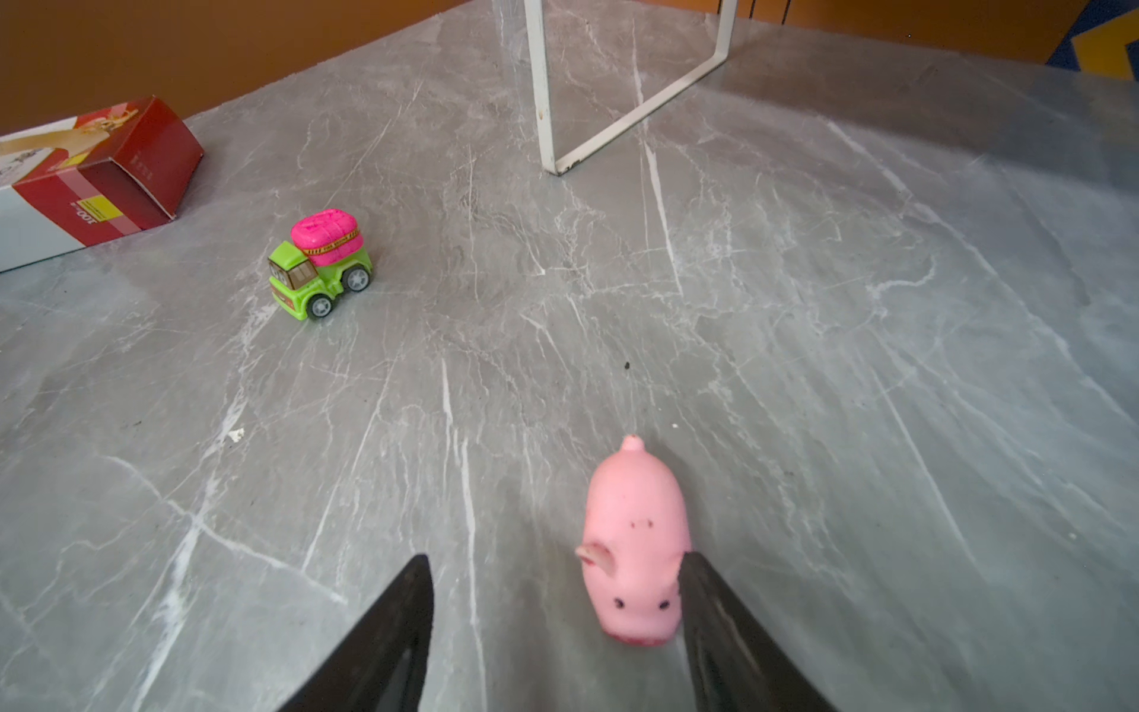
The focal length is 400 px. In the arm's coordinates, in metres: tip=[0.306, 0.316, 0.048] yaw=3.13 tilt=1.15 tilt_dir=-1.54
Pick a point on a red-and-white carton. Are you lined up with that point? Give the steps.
Red-and-white carton: pixel (92, 178)
Where the gripper would land if lowered straight down: (564, 599)
Offset right in the image ~ -0.290 m
Offset up in the image ~ 0.218 m
Image right, in the arm's axes = (cos(yaw), sin(yaw)) = (cos(3.13), sin(3.13)) = (-1.000, 0.012)
Image up, in the arm's axes = (-sin(yaw), cos(yaw)) = (-0.012, -1.000)
Move = offset right * image right + offset up * image up = -0.290 * (-1.000, 0.012) + 0.218 * (-0.012, -1.000) = (0.287, -0.221) m
Target = tip + move = (0.306, 0.316) + (0.287, -0.221) = (0.593, 0.095) m
Distance to move = sqrt(0.287**2 + (-0.221)**2) = 0.362 m
Lined up (within 0.02 m)? 0.362 >= 0.02, so no
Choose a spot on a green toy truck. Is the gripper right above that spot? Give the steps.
Green toy truck: pixel (321, 264)
Where the gripper would land if lowered straight down: (564, 599)
Offset right in the image ~ -0.116 m
Offset up in the image ~ 0.135 m
Image right, in the arm's axes = (cos(yaw), sin(yaw)) = (cos(3.13), sin(3.13)) = (-1.000, 0.012)
Image up, in the arm's axes = (-sin(yaw), cos(yaw)) = (-0.012, -1.000)
Move = offset right * image right + offset up * image up = -0.116 * (-1.000, 0.012) + 0.135 * (-0.012, -1.000) = (0.114, -0.136) m
Target = tip + move = (0.306, 0.316) + (0.114, -0.136) = (0.420, 0.180) m
Distance to move = sqrt(0.114**2 + (-0.136)**2) = 0.177 m
Lined up (within 0.02 m)? 0.177 >= 0.02, so no
